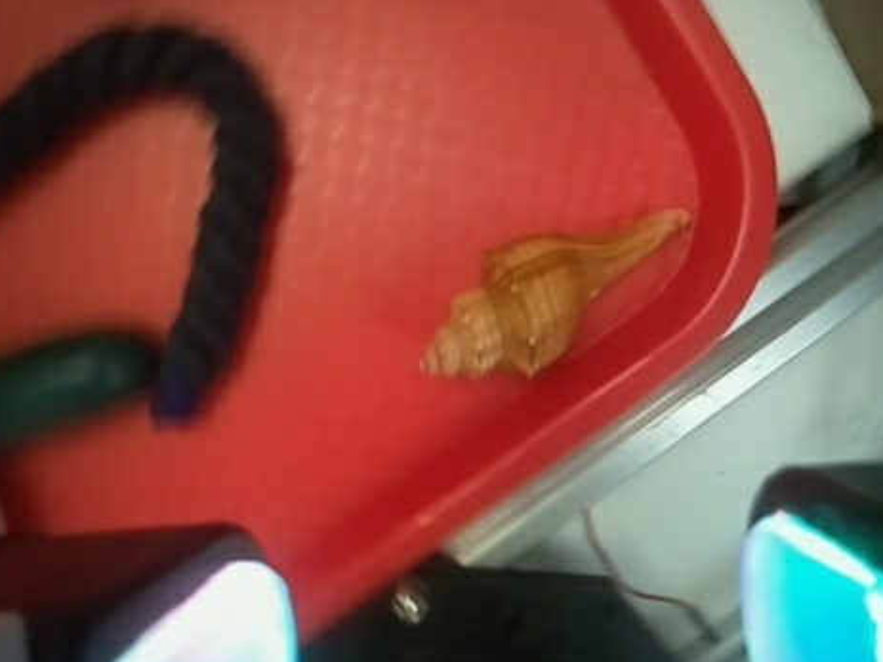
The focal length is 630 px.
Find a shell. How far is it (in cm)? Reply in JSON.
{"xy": [536, 298], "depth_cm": 15.7}
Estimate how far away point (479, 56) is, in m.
0.170
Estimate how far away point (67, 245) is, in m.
0.161
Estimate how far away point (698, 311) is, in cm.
17.7
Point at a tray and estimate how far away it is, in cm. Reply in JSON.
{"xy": [740, 161], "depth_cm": 17.1}
